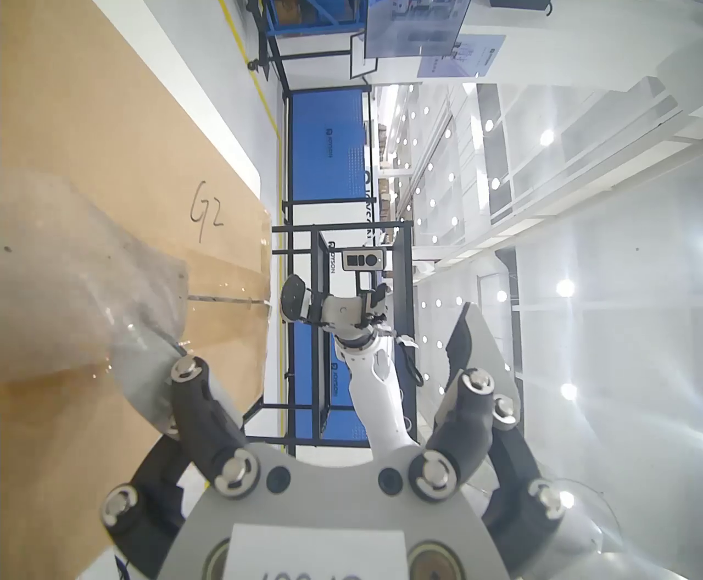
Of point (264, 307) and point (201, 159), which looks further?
point (264, 307)

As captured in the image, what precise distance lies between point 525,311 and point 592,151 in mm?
2524

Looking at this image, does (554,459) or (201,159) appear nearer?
(201,159)

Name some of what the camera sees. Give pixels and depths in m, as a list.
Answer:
- box [109,137]: 0.104 m

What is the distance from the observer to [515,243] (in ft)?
15.115

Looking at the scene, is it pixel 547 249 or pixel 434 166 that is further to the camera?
pixel 434 166

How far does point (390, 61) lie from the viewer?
2725mm

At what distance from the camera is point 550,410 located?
3957mm

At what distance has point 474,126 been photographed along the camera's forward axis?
425.6 cm

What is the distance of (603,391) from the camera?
3.393 meters

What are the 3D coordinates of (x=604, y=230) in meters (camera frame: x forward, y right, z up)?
(3.520, 3.850, 0.917)

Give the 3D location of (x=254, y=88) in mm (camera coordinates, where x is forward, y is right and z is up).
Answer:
(2336, -754, 1904)

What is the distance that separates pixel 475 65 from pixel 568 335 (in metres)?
3.929

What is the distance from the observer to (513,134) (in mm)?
3892

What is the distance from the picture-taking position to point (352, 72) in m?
2.702

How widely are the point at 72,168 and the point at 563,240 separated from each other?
17.698 feet

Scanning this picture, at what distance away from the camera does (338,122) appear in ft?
10.678

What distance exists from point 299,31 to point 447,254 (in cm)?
408.0
